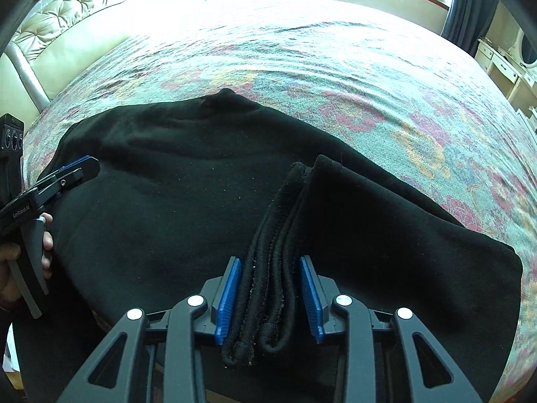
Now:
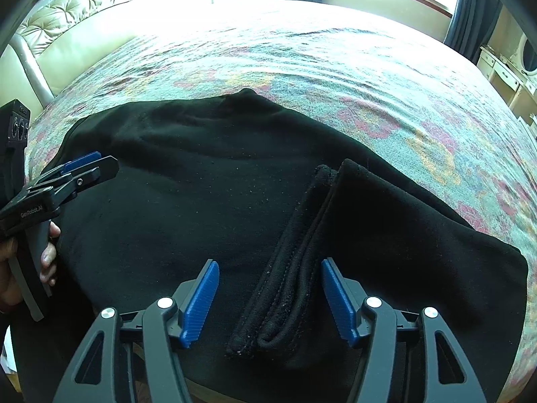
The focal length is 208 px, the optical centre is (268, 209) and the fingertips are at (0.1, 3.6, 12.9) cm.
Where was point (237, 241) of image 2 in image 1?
[209, 238]
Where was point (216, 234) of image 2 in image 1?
[191, 231]
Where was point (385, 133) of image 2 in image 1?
[368, 126]
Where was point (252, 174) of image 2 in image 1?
[226, 173]
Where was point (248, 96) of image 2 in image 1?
[227, 96]
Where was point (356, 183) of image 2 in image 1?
[330, 179]
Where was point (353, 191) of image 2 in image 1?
[328, 187]
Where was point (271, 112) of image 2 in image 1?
[248, 110]
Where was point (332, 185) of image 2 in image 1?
[306, 181]
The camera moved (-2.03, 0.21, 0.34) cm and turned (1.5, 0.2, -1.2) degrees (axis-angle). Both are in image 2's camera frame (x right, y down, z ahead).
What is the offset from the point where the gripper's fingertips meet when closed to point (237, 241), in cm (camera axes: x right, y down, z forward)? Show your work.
Match in image 1: (209, 238)
Lens distortion: small
Without the rotation = (209, 238) rotated by (-1.5, -0.2, 1.2) degrees = (207, 242)
Shift in x = 207 - 237 = -30 px
Pixels from centre = 207 - 268 = -61 px
Depth = (focal length · move right - pixels from centre · move ahead) / shift = (208 · (-2.03) - (-61) · 0.34) / (-30) = (-422.24 - (-20.74)) / (-30) = -401.5 / (-30) = 13.4 cm
Right of the camera = (x - centre x) · depth / focal length = (237 - 268) · 13.4 / 208 = -2.0 cm
Down from the camera = (y - centre y) · depth / focal length = (241 - 209) · 13.4 / 208 = 2.1 cm
Offset = (right, down, depth) - fingertips = (-2.0, 2.1, 13.4) - (0.1, 3.6, 12.9) = (-2.1, -1.5, 0.5) cm
Would closing now pinch that exact spot? maybe
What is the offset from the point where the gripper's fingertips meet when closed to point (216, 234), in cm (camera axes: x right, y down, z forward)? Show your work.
Match in image 1: (191, 231)
Lens distortion: too large to triangulate
Depth by eye ≈ 13.2 cm
Right of the camera = (x - centre x) · depth / focal length = (216 - 268) · 13.2 / 208 = -3.3 cm
Down from the camera = (y - centre y) · depth / focal length = (234 - 209) · 13.2 / 208 = 1.6 cm
Offset = (right, down, depth) - fingertips = (-3.3, 1.6, 13.2) - (0.1, 3.6, 12.9) = (-3.4, -2.0, 0.3) cm
Would closing now pinch that exact spot? no
